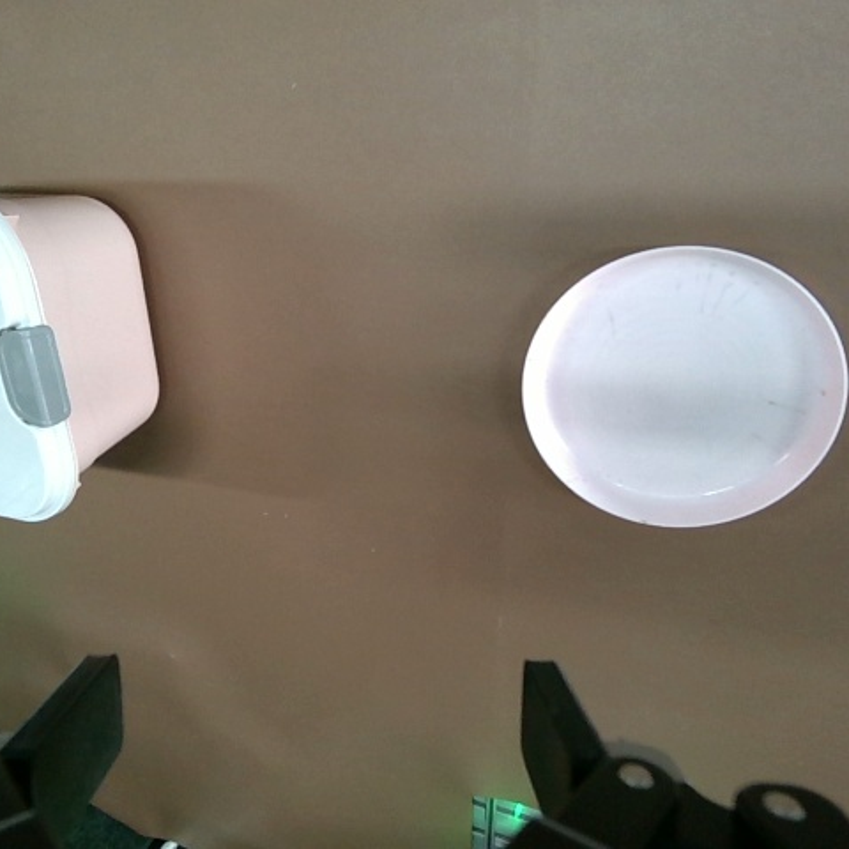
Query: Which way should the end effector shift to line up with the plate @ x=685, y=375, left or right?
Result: Right
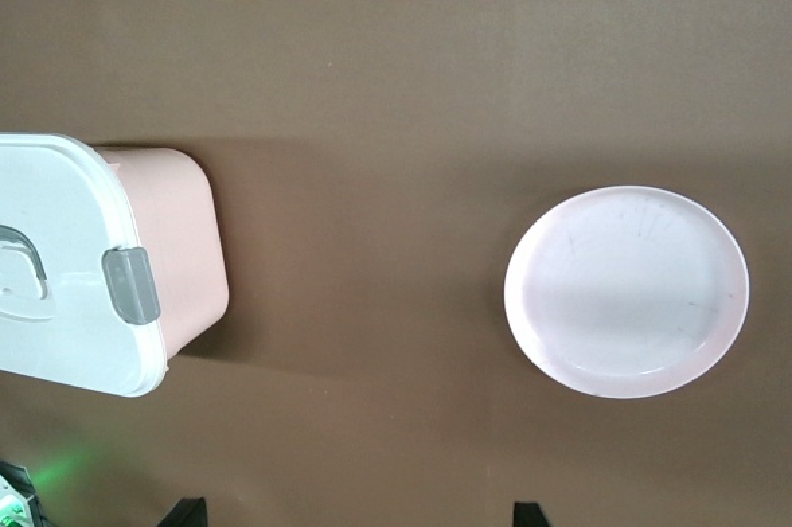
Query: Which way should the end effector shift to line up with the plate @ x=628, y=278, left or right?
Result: Right
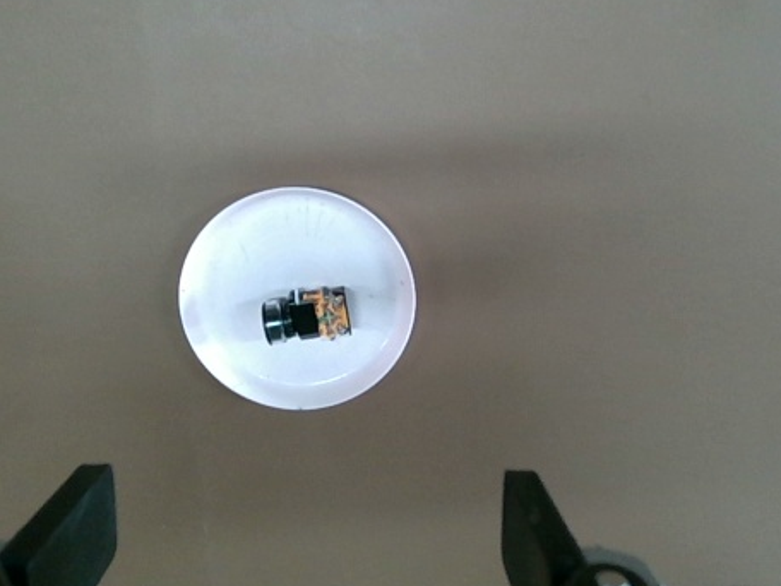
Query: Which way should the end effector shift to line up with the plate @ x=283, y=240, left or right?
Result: Left
